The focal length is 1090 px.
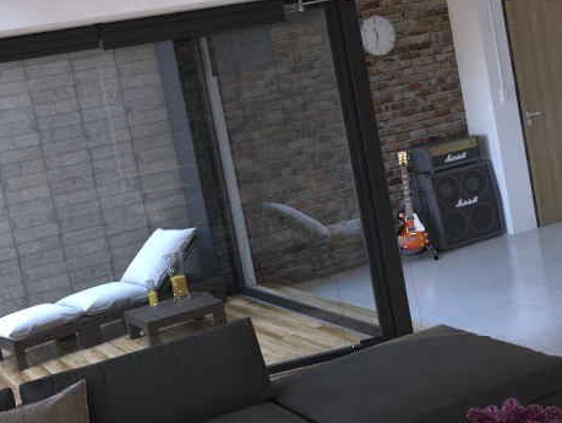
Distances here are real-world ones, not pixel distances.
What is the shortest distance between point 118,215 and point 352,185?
1301mm

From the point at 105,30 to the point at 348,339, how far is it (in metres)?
2.22

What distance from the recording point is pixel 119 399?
4.32m

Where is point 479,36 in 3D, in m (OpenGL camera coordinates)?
(1.76, 1.56, -9.51)

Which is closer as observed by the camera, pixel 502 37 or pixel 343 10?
pixel 343 10

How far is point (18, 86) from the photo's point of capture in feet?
19.4

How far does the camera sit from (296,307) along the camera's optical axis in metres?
6.23

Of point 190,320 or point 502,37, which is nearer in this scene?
point 190,320

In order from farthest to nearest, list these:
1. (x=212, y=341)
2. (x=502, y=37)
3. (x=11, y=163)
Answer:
(x=502, y=37) > (x=11, y=163) > (x=212, y=341)

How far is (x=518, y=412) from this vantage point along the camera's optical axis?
3.04 meters

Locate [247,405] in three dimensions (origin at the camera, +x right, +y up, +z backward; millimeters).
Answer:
(-130, -786, -4500)

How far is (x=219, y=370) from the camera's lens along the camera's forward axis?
447 centimetres

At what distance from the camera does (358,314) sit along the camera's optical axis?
247 inches

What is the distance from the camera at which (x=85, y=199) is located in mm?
6018

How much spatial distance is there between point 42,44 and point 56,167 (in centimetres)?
85

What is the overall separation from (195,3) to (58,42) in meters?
0.73

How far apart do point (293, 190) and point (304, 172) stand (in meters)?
0.12

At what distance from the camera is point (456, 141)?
961 cm

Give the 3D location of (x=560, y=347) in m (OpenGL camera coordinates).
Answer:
(1.62, -0.80, -6.23)

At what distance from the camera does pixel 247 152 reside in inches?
240

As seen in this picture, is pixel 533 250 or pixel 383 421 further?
pixel 533 250

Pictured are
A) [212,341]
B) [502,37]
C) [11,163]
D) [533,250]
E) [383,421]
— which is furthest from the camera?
[502,37]

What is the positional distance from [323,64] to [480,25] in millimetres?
3811
